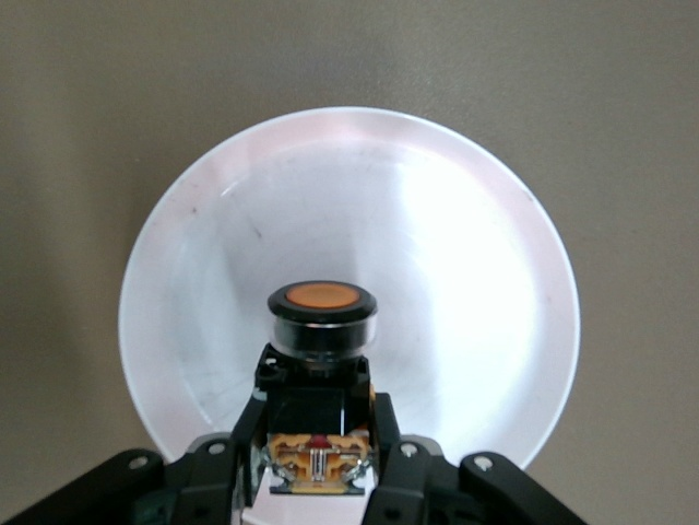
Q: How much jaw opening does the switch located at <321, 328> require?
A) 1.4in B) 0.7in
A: A
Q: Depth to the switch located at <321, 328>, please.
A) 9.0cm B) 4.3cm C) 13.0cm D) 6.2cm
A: C
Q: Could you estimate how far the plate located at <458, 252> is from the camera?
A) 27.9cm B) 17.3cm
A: B
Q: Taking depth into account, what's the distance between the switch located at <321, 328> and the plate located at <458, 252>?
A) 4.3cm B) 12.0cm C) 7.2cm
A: C
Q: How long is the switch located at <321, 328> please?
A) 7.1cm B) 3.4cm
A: A
